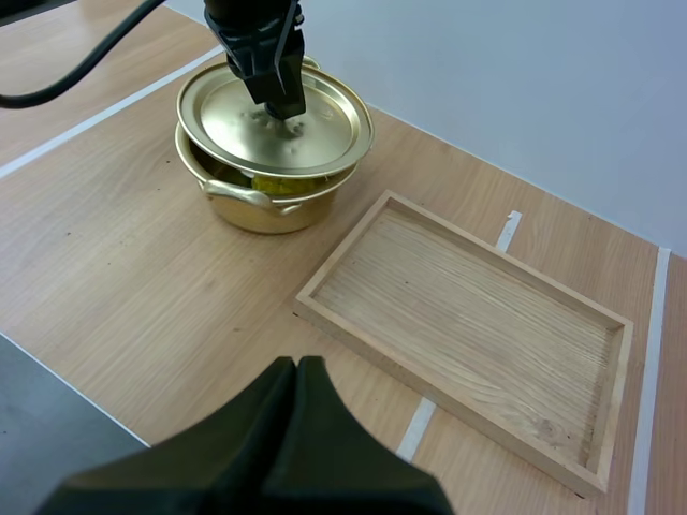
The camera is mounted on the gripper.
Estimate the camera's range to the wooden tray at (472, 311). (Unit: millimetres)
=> about 376 mm
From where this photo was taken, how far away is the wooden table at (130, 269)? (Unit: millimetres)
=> about 359 mm
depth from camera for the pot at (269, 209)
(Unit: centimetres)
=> about 33.4 cm
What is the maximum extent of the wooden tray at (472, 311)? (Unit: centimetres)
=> about 26.3 cm
